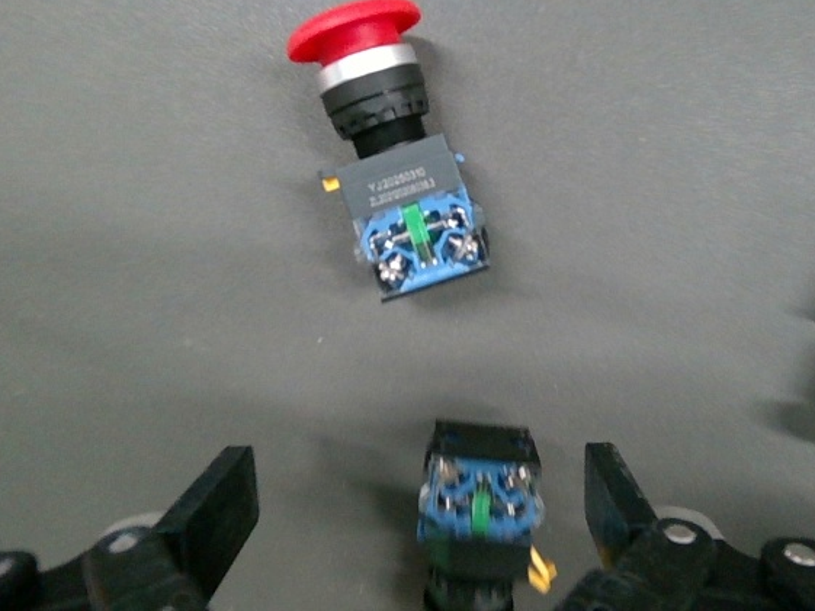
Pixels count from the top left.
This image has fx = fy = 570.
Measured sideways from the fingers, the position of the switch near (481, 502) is 1.7 centimeters to the right.
